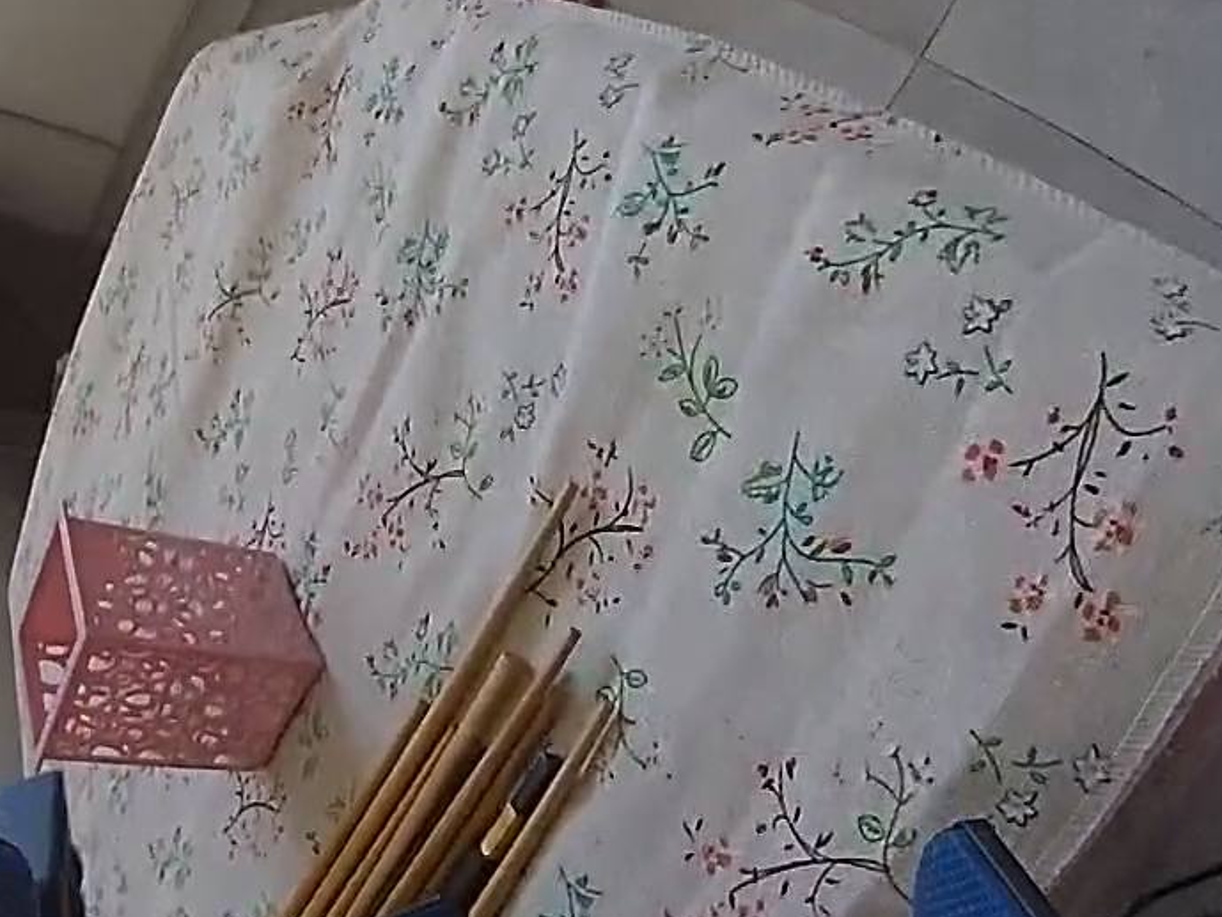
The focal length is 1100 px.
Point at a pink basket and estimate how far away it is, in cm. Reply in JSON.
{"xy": [165, 651], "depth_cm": 38.2}
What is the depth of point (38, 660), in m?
0.430
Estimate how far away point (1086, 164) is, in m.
0.456
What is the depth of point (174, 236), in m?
0.605
